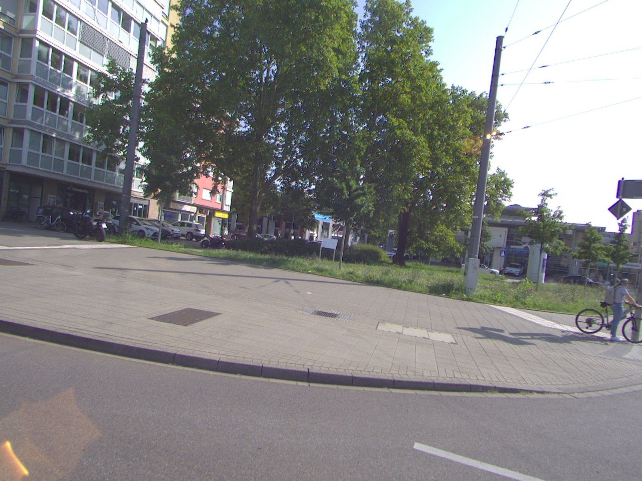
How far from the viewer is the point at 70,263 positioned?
1139 cm

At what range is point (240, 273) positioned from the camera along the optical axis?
1352 centimetres

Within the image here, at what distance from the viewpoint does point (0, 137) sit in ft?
81.6

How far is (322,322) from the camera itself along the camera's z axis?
7820 millimetres

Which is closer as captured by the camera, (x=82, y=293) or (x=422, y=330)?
(x=82, y=293)

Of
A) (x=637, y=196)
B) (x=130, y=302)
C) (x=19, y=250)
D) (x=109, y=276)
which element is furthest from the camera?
(x=19, y=250)

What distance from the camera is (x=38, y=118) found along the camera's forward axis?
2552 cm

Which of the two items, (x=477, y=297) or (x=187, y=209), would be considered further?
(x=187, y=209)

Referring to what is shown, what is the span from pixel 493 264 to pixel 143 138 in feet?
164

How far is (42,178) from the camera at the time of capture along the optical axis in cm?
2609

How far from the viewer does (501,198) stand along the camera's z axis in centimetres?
3682

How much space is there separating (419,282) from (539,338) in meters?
7.07

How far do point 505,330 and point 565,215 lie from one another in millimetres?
13968

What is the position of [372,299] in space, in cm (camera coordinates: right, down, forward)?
(151, 168, 1160)

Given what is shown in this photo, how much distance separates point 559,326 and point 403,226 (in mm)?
28186

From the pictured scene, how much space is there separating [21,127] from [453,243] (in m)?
35.0

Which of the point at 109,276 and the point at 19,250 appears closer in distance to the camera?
the point at 109,276

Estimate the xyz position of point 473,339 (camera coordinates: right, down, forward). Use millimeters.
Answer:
(3137, 1973, 8097)

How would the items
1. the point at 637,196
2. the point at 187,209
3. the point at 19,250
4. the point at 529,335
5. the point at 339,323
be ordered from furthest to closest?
the point at 187,209 → the point at 19,250 → the point at 637,196 → the point at 529,335 → the point at 339,323

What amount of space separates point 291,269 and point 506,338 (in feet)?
28.5

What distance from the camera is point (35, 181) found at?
2725 cm

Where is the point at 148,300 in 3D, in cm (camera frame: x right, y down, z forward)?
(-332, 112, 758)

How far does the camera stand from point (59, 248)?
14186 millimetres
